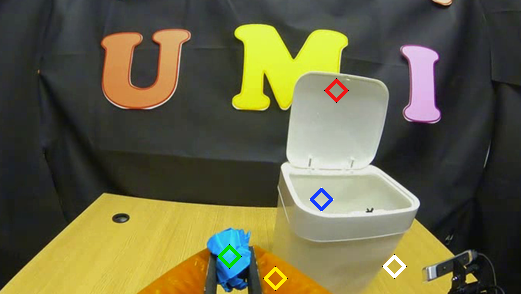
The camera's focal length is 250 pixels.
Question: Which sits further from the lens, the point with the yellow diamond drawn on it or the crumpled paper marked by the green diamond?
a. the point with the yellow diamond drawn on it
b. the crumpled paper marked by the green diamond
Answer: b.

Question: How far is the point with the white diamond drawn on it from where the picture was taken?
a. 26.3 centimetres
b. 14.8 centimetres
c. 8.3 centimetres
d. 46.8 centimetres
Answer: d.

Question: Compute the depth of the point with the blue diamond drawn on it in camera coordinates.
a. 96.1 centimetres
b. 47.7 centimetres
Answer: b.

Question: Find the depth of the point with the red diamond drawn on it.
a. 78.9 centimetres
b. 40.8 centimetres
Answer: b.

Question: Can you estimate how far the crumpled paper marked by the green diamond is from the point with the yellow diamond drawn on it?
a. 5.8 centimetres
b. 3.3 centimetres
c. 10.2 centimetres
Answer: b.

